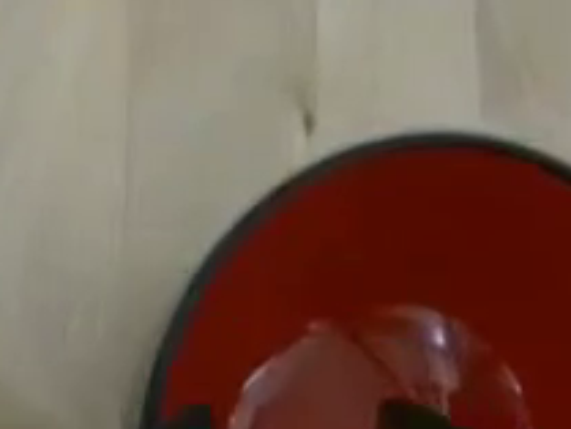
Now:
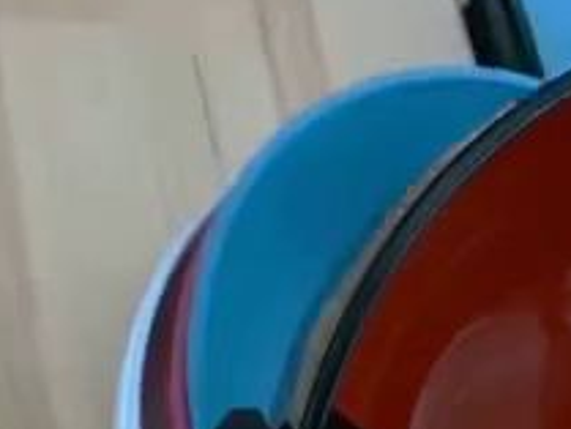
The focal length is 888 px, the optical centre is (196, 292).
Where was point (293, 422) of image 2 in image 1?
on the gripper
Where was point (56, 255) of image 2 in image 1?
out of view
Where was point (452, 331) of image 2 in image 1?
moved
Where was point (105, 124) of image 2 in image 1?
out of view
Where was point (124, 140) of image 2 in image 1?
out of view
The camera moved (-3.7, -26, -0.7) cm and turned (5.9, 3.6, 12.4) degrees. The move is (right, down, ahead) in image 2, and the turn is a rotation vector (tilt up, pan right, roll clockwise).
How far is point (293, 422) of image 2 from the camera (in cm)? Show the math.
In image 1: it moves with the camera, so can't triangulate
Depth by eye ≈ 9.4 cm
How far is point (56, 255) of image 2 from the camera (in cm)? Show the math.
In image 1: out of view, so can't triangulate
Depth by eye ≈ 27.5 cm
